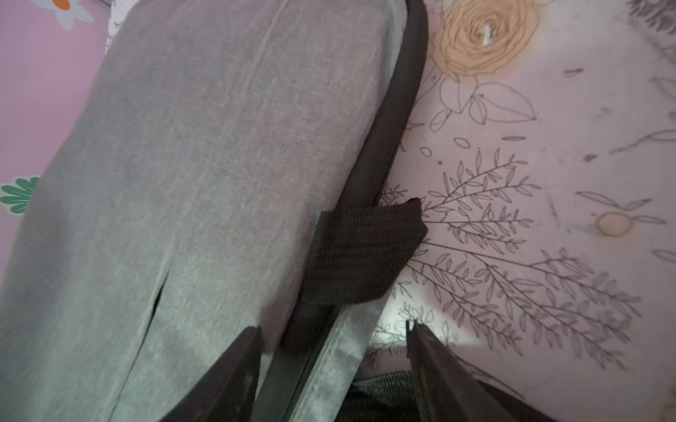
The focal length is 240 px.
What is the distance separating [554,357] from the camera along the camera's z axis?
0.291 feet

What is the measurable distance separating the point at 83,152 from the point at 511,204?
0.27 meters

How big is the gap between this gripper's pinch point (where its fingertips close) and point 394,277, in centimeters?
3.6

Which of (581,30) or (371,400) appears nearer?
(581,30)

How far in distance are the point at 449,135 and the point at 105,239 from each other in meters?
0.20

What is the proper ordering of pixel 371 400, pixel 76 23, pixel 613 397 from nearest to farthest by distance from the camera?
pixel 613 397 < pixel 371 400 < pixel 76 23

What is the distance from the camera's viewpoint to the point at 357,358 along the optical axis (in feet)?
0.36

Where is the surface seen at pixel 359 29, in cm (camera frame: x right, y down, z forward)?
(1.2, -7.7, 10.9)

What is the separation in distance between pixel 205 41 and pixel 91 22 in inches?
17.04

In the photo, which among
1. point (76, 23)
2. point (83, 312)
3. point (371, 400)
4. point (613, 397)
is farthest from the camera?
point (76, 23)

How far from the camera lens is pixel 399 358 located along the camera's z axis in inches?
4.60

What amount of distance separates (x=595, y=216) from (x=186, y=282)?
170mm

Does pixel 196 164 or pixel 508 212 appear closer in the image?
pixel 508 212

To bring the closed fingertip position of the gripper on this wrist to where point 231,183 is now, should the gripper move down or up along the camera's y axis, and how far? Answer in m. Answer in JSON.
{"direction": "up", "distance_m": 0.061}

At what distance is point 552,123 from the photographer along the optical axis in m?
0.09

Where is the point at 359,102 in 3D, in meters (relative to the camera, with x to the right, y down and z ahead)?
(0.011, -0.044, 0.106)

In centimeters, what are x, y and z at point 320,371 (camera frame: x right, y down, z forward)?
(-0.6, 6.8, 10.6)

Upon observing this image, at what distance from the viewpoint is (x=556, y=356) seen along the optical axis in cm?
8.8

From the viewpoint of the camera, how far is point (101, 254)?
0.14 m

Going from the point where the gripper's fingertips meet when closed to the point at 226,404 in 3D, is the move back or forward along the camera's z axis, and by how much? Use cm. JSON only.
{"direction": "back", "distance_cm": 2.7}

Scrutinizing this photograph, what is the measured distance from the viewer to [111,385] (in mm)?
123

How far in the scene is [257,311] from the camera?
0.11 m

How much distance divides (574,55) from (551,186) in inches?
1.86

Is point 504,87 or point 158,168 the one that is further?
point 158,168

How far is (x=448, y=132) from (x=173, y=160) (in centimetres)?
14.1

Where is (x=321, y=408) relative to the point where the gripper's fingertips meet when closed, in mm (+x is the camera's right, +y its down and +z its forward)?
(-6, 34, 12)

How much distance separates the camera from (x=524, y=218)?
9.5 cm
